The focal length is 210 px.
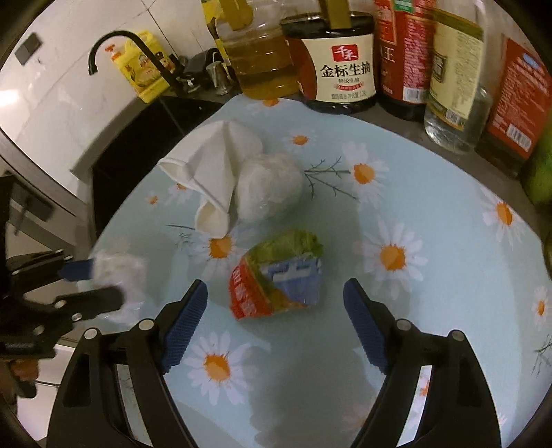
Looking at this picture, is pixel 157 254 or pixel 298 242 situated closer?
pixel 298 242

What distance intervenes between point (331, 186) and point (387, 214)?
5.1 centimetres

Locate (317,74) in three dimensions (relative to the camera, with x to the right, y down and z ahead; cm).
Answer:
(4.4, -15.2, 16.6)

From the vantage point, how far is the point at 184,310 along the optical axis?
0.08 m

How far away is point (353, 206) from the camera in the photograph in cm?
15.3

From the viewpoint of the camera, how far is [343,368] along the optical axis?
0.348ft

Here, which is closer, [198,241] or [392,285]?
[392,285]

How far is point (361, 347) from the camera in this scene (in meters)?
0.11

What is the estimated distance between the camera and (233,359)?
12.8cm

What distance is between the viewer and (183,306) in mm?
84

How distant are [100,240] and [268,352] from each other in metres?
0.29

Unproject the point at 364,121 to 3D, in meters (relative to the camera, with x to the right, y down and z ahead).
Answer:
(0.096, -0.114, 0.190)

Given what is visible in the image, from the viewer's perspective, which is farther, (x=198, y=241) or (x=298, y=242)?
(x=198, y=241)

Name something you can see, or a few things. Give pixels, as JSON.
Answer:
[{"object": "black tap", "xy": [143, 47]}]

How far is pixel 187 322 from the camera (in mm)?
84

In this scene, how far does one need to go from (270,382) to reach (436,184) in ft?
0.65

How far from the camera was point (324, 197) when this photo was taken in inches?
6.47

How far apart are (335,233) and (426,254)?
7.0cm
